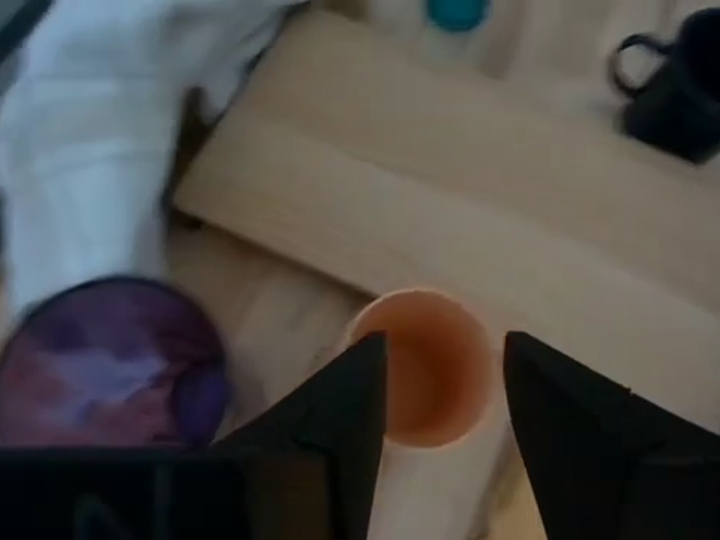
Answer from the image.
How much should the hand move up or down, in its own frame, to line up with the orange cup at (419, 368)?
It's 0.11 m down.
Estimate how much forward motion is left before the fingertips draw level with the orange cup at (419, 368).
Around 0.17 m forward.
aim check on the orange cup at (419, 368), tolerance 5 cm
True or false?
false
